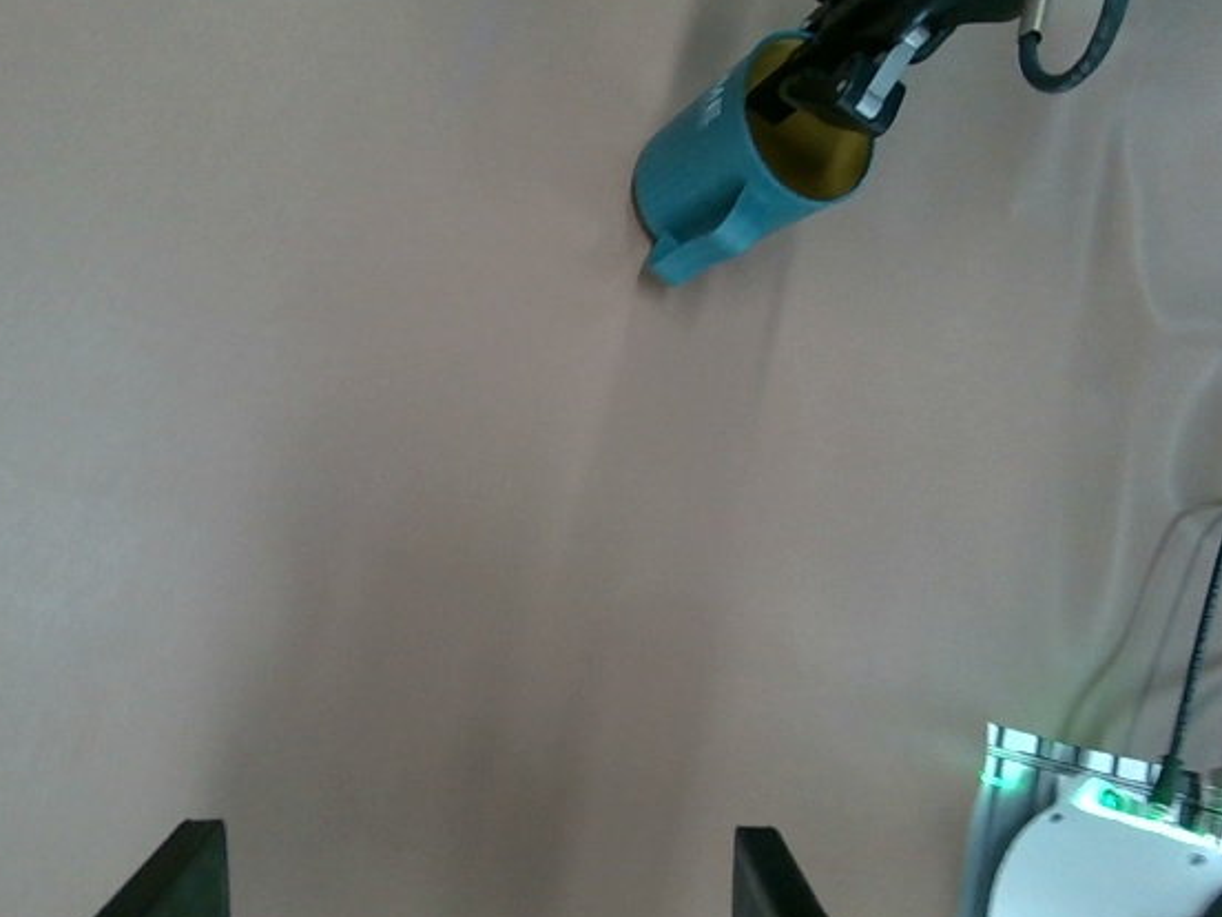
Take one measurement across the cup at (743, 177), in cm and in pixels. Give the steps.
Real size ≈ 7.2 cm
Endpoints: (695, 102), (776, 229)
Apparent size = √((776 − 695)² + (229 − 102)²) = 151 px
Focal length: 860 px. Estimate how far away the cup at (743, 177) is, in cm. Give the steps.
Depth = focal length × real size / apparent size = 860 × 7.2 / 151 = 41.0 cm
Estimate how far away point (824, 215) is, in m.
0.519
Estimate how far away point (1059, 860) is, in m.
0.529
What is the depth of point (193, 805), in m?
0.366
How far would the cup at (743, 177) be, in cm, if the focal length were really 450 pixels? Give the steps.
Depth = focal length × real size / apparent size = 450 × 7.2 / 151 = 21.5 cm
